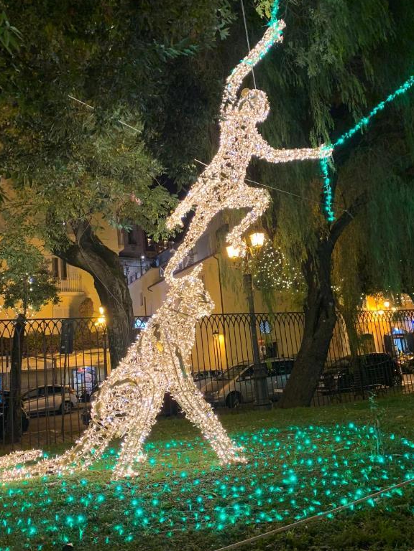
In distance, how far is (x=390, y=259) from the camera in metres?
8.79

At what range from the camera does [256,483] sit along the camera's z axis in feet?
13.5

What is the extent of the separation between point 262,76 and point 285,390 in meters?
6.36

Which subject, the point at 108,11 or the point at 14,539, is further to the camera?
the point at 108,11

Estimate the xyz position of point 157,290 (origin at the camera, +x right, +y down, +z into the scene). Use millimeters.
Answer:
(-2921, 884, 28451)

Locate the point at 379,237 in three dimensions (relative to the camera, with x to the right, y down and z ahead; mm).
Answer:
(3194, -709, 8765)

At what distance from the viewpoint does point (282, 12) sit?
7063 mm

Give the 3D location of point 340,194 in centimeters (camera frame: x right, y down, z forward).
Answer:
(285, -174, 1016)

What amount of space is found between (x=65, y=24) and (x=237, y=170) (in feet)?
7.55

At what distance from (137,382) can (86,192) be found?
176 inches

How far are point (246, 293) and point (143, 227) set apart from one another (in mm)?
2636

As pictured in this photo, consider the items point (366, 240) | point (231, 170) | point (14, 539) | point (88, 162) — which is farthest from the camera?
point (366, 240)

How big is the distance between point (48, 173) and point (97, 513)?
464 cm

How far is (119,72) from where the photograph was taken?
540cm

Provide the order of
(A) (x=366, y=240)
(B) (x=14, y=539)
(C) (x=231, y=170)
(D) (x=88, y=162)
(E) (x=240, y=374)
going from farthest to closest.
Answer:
(E) (x=240, y=374)
(A) (x=366, y=240)
(D) (x=88, y=162)
(C) (x=231, y=170)
(B) (x=14, y=539)

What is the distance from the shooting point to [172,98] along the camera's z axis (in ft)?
21.3

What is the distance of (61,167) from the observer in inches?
262

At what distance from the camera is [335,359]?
12.5 meters

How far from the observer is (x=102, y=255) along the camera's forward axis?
9.74 m

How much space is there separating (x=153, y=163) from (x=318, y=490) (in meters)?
5.89

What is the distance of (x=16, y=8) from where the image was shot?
503 centimetres

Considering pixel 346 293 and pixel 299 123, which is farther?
pixel 346 293

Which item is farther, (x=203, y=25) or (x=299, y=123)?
(x=299, y=123)
